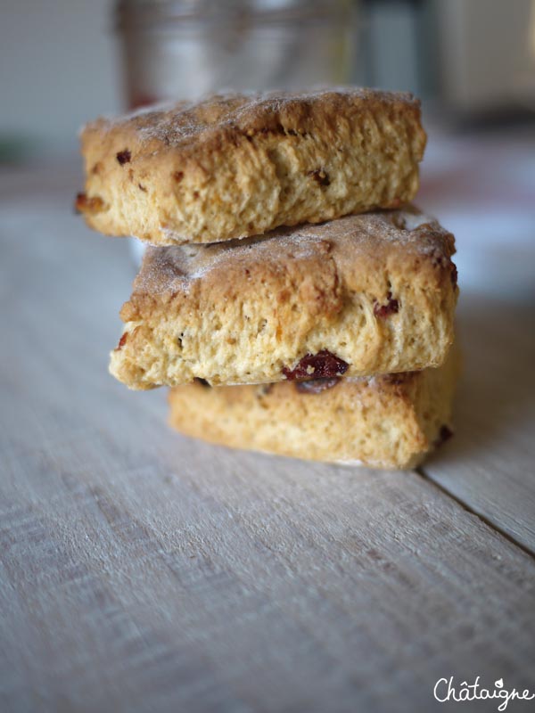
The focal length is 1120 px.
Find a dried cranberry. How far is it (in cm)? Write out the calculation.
Position in the image: (316, 366)
Endpoints: (283, 372), (347, 363)
Size in the image = √((347 - 283)² + (372 - 363)²) = 65 px
Actual size ≈ 1.2 cm
Depth = focal length · actual size / size in the image = 1120 · 1.2 / 65 = 20.7 cm
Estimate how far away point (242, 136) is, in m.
0.206
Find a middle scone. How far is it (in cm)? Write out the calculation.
Position in the image: (294, 304)
Endpoints: (123, 333), (455, 280)
Size in the image = √((455 - 123)² + (333 - 280)²) = 336 px
Actual size ≈ 6.2 cm
Depth = focal length · actual size / size in the image = 1120 · 6.2 / 336 = 20.7 cm
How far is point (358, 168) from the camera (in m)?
0.214
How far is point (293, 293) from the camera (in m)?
0.204
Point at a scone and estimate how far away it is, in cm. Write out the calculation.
Position in the image: (251, 163)
Endpoints: (87, 184), (424, 142)
Size in the image = √((424 - 87)² + (184 - 142)²) = 340 px
Actual size ≈ 6.4 cm
Depth = focal length · actual size / size in the image = 1120 · 6.4 / 340 = 21.1 cm
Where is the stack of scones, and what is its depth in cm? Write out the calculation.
Position in the image: (283, 270)
Endpoints: (165, 107), (416, 463)
Size in the image = √((416 - 165)² + (463 - 107)²) = 436 px
Actual size ≈ 8.2 cm
Depth = focal length · actual size / size in the image = 1120 · 8.2 / 436 = 21.1 cm
